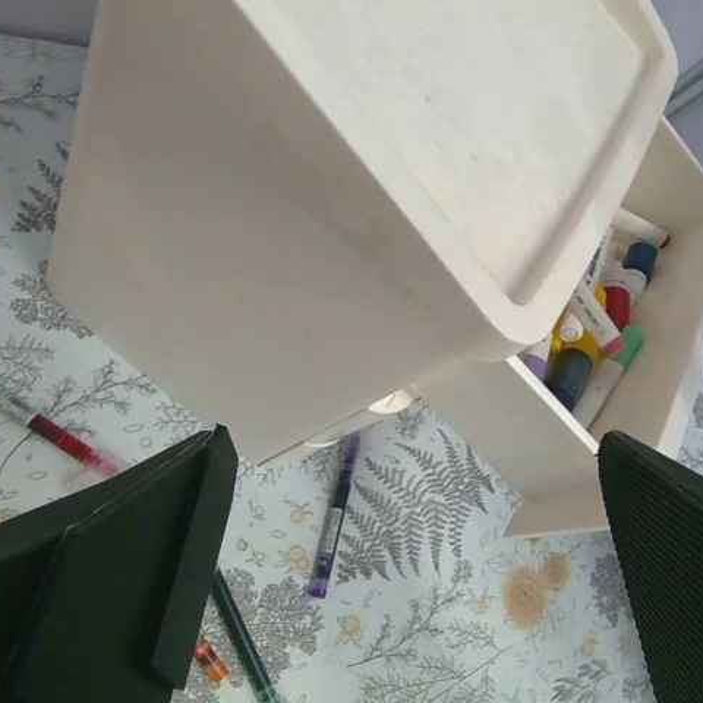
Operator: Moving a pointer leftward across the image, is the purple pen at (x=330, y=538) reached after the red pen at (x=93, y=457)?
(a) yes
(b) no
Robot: b
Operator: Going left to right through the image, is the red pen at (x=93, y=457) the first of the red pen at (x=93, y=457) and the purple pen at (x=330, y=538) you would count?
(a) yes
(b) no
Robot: a
